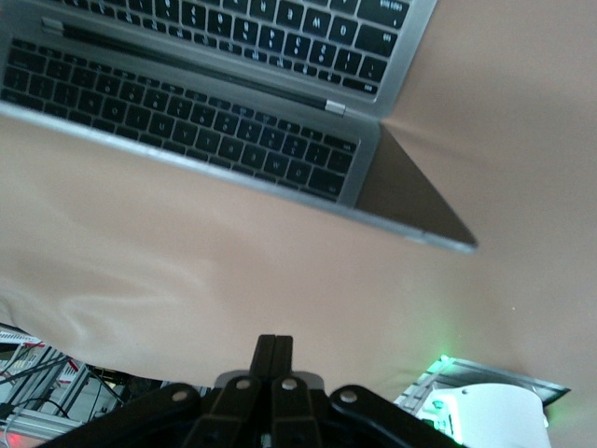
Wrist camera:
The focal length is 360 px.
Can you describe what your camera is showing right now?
An open laptop with black keys lies on a pale beige surface, with its keyboard reflected in the dark screen. Black gripper parts reach in from the bottom edge. Metal framing and cables show in the bottom left corner, and green light glows around a white object at the bottom right.
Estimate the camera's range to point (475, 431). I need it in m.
0.478
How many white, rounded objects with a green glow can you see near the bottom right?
There is one white, rounded object with a green glow.
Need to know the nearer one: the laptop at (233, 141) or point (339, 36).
point (339, 36)
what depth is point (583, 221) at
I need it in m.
0.331
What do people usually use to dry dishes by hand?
A dish towel.
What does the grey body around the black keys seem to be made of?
It seems to be made of metal.
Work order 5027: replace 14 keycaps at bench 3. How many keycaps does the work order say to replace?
The work order says to replace 14 keycaps.
